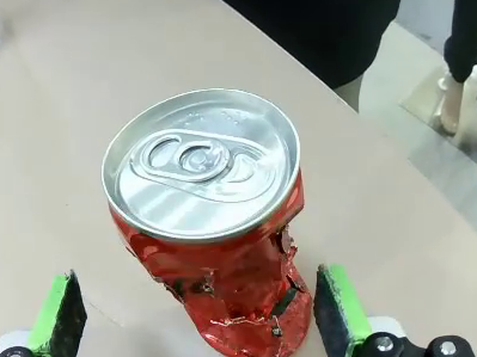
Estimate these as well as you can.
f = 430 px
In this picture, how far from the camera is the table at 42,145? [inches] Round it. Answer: 12 in
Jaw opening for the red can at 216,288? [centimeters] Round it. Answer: 4 cm
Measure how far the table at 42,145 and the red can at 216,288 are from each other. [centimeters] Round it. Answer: 21 cm
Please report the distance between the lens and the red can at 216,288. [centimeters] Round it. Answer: 13 cm
